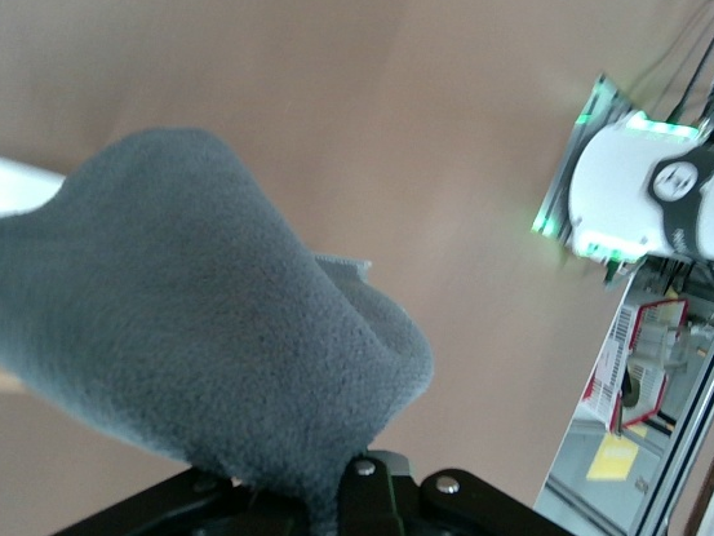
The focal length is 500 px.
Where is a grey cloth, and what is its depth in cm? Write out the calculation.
Pixel: (156, 301)
Opposite edges: (112, 434), (260, 192)
Size in the image = sqrt((260 - 112)^2 + (434 - 192)^2) = 284 px
Real size ≈ 7.3 cm
Distance from the camera = focal length * real size / size in the image = 500 * 7.3 / 284 = 12.9 cm
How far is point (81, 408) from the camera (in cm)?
11.2
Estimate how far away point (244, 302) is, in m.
0.12
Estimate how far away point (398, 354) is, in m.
0.13
